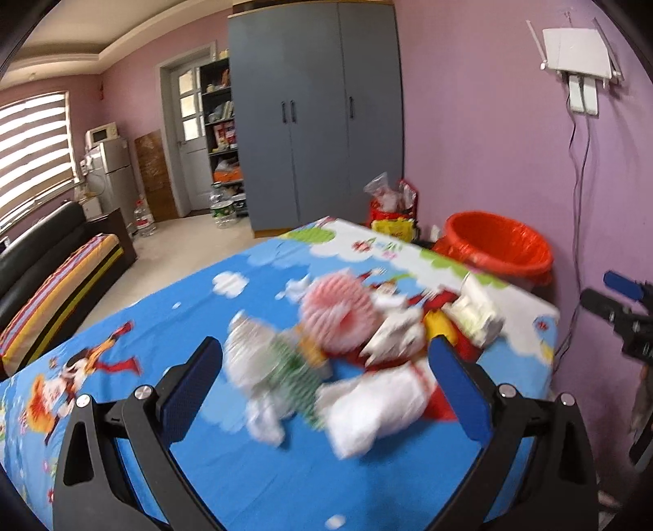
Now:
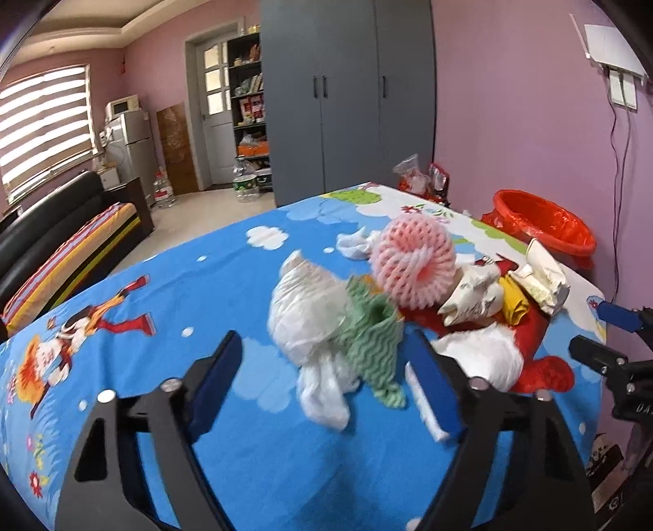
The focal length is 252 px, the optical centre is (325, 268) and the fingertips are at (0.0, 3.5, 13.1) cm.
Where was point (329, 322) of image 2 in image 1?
[264, 368]
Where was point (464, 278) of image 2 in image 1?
[384, 324]
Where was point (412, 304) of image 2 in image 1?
[335, 349]
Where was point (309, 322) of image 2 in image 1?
[250, 368]
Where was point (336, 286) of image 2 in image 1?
[268, 341]
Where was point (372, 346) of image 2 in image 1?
[294, 386]
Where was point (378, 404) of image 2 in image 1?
[308, 427]
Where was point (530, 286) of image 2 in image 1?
[464, 318]
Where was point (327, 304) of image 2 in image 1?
[262, 355]
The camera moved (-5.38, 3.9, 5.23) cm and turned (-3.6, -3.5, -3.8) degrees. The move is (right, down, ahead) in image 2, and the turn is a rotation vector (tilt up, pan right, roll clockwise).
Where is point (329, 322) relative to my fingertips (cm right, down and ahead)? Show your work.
Same point in image 1: (264, 368)
Lens distortion: too large to triangulate
Depth by eye ≈ 18.4 cm
Right of the camera = (x − centre x) × depth / focal length = (329 − 325) × 18.4 / 252 = 0.3 cm
Down from the camera = (y − centre y) × depth / focal length = (322 − 268) × 18.4 / 252 = 3.9 cm
Offset = (right, down, depth) − fingertips = (0.3, 3.9, 18.4) − (0.0, 3.5, 13.1) = (0.3, 0.4, 5.3) cm
Would closing now pinch that exact spot? no
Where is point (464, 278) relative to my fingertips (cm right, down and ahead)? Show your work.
Same point in image 1: (384, 324)
Lens distortion: too large to triangulate
Depth by eye ≈ 20.9 cm
Right of the camera ≈ 13.0 cm
Down from the camera ≈ 0.9 cm
Offset = (right, down, depth) − fingertips = (13.0, 0.9, 20.9) − (0.0, 3.5, 13.1) = (13.0, -2.6, 7.8) cm
Would closing now pinch that exact spot? no
